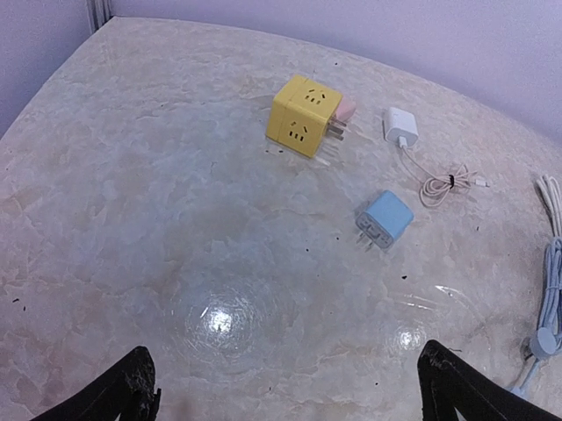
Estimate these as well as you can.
claw tip to the yellow cube socket at pixel (305, 105) distance (mm): 252
